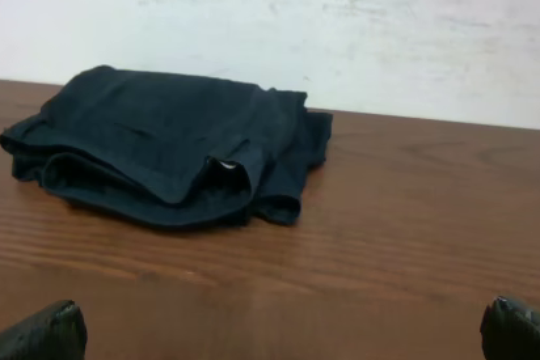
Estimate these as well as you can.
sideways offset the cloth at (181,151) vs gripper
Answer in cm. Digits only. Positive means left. +9.8
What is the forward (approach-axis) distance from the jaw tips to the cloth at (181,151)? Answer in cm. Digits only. 29.9
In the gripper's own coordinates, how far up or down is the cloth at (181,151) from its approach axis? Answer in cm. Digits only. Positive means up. -8.8
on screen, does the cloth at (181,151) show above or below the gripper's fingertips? above
